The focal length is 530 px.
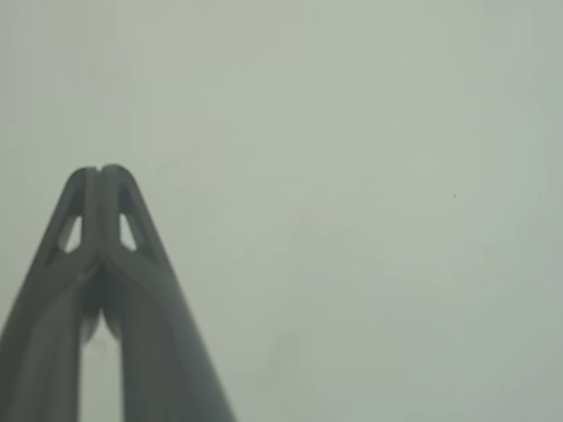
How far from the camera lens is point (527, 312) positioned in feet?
3.50

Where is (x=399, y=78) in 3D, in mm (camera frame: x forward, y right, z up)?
(693, 139, 163)

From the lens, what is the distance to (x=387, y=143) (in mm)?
755

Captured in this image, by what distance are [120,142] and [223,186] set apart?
0.16 metres

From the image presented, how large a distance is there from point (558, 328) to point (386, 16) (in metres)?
0.73

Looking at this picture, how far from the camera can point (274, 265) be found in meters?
0.86

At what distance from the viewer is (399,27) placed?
646 millimetres

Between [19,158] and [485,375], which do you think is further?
[485,375]

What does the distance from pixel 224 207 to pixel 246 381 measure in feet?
1.44

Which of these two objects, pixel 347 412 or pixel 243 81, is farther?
pixel 347 412

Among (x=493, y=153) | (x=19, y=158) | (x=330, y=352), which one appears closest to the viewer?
(x=19, y=158)

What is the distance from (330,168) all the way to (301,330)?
34.9cm

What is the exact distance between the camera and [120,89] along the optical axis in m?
0.60

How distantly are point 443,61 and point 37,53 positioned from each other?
19.10 inches

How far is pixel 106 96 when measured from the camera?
599 mm

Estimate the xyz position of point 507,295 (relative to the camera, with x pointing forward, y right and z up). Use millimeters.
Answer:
(1024, 359, -134)

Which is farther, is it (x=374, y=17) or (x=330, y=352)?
(x=330, y=352)

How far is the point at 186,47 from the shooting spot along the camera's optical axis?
0.59m

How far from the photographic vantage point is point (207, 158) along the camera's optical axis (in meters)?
0.70

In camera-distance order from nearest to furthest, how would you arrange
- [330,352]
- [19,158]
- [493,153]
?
[19,158] < [493,153] < [330,352]

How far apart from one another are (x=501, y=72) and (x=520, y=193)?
0.711 ft

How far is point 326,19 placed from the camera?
2.019 ft

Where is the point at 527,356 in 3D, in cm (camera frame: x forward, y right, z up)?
(111.9, 41.9, -25.3)
